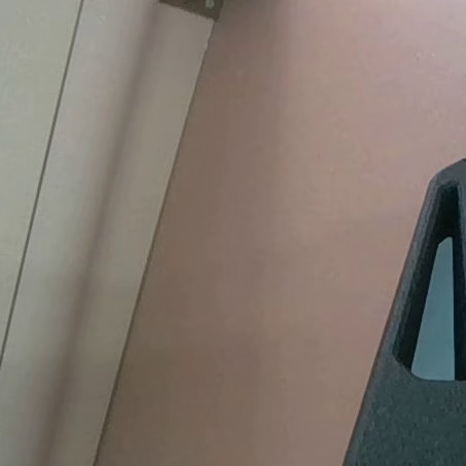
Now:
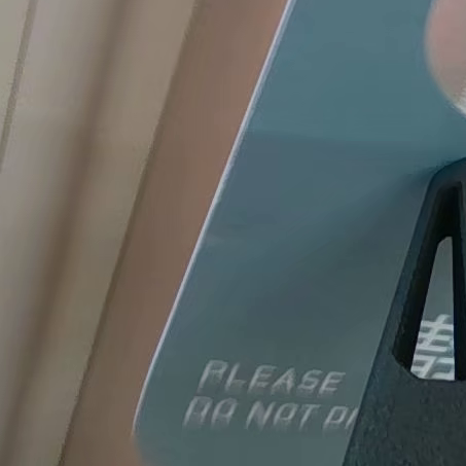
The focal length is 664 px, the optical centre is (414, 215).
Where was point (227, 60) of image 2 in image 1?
[224, 198]
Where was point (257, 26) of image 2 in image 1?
[257, 164]
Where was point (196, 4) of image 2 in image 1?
[178, 146]
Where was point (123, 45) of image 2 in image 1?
[115, 194]
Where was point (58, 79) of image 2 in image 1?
[53, 235]
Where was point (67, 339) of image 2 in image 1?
out of view
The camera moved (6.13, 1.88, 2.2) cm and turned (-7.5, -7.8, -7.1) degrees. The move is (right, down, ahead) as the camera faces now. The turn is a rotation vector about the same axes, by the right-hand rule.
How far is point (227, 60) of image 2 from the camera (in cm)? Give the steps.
Same point in image 1: (224, 198)
Lens distortion: small
Corrected for the turn = (224, 198) rotated by (7.5, 7.8, 7.1) degrees = (325, 94)
Parallax in x = 325 - 227 = 98 px
Pixels from centre = 325 - 414 = -89 px
Depth = (focal length * move right - pixels from centre * move ahead) / parallax = (664 * 6.13 - (-89) * 2.2) / 98 = (4070.32 - (-195.8)) / 98 = 4266.12 / 98 = 43.5 cm
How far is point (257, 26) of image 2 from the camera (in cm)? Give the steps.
Same point in image 1: (257, 164)
Lens distortion: small
Corrected for the turn = (257, 164) rotated by (7.5, 7.8, 7.1) degrees = (361, 64)
Parallax in x = 361 - 257 = 104 px
Pixels from centre = 361 - 414 = -53 px
Depth = (focal length * move right - pixels from centre * move ahead) / parallax = (664 * 6.13 - (-53) * 2.2) / 104 = (4070.32 - (-116.6)) / 104 = 4186.92 / 104 = 40.3 cm
